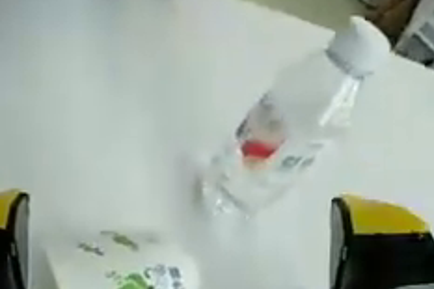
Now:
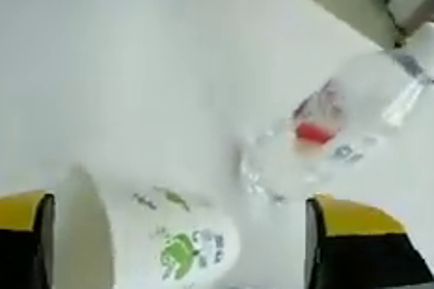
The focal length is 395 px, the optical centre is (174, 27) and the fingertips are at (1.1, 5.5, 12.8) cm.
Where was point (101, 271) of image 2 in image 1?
out of view
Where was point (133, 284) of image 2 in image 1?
out of view
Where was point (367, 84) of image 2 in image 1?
[302, 91]
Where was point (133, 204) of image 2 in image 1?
[79, 253]
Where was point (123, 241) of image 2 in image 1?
out of view
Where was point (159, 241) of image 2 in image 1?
[111, 284]
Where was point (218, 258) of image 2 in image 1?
out of view
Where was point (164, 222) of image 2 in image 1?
[113, 266]
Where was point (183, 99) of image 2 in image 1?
[131, 136]
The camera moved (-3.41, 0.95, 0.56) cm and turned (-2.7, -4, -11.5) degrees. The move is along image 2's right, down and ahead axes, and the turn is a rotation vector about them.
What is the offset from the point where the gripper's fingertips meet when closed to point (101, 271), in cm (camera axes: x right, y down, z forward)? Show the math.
Match in image 1: out of view, so can't triangulate
Depth by eye: about 13.6 cm
Right of the camera: about -3.0 cm
Down from the camera: about 9.9 cm
From the fingertips = (right, down, depth) - fingertips = (-3.0, 9.9, 13.6) - (1.1, 5.5, 12.8) = (-4.1, 4.4, 0.8) cm
Between the fingers? no
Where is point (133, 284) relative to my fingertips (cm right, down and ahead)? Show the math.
Match in image 1: out of view, so can't triangulate
Depth by eye: about 13.6 cm
Right of the camera: about -1.7 cm
Down from the camera: about 10.5 cm
From the fingertips = (right, down, depth) - fingertips = (-1.7, 10.5, 13.6) - (1.1, 5.5, 12.8) = (-2.8, 5.0, 0.8) cm
Between the fingers? no
